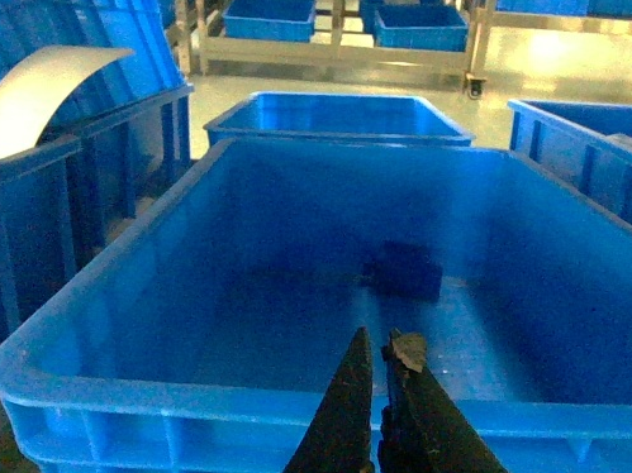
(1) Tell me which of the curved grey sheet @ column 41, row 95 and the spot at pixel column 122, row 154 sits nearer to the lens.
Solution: the curved grey sheet @ column 41, row 95
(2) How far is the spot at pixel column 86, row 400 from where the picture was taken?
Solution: 15.9 cm
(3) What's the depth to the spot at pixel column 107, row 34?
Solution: 68.4 cm
